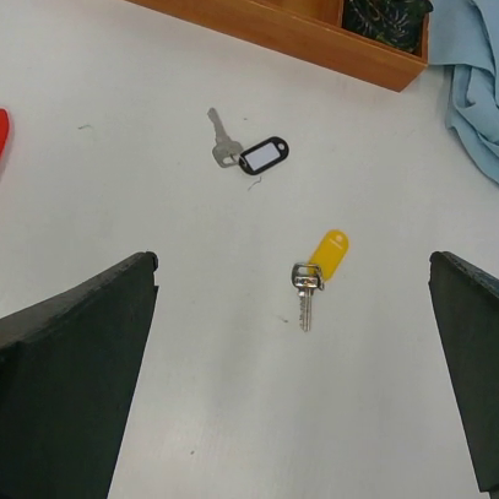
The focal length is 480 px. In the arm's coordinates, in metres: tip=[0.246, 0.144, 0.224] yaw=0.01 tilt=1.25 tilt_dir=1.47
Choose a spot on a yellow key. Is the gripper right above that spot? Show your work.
Yellow key: pixel (330, 253)
Going straight down, the gripper lands at: (198, 327)
Gap right in the picture ≈ 0.102 m
Gap up in the picture ≈ 0.063 m
Picture right, in the arm's axes = (cos(yaw), sin(yaw)) = (cos(0.01), sin(0.01)) = (1.000, 0.010)
Picture up, in the arm's axes = (-sin(yaw), cos(yaw)) = (-0.010, 1.000)
Move = gap right × picture right + gap up × picture up = 0.102 × (1.000, 0.010) + 0.063 × (-0.010, 1.000) = (0.101, 0.064) m
Target = tip + move = (0.246, 0.144) + (0.101, 0.064) = (0.347, 0.208) m
Distance to move = √(0.101² + 0.064²) = 0.120 m
Lined up (within 0.02 m)? 0.120 ≥ 0.02, so no
